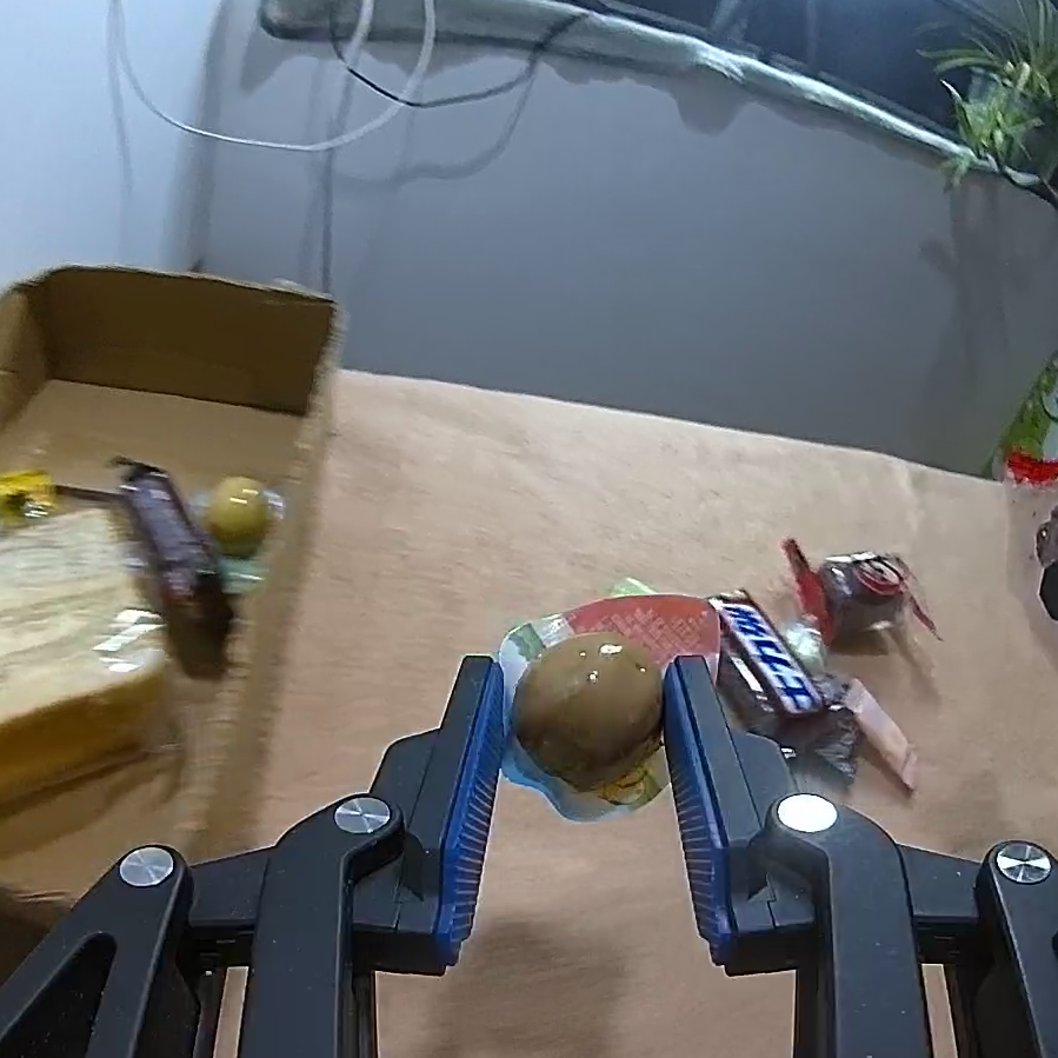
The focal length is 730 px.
**Edge to edge, how wide is the brown round sweet at (x=587, y=705)? [centimetres]**
2.5

**Which one is farther, camera-wise: the brown round sweet at (x=587, y=705) or the cardboard box?**
cardboard box

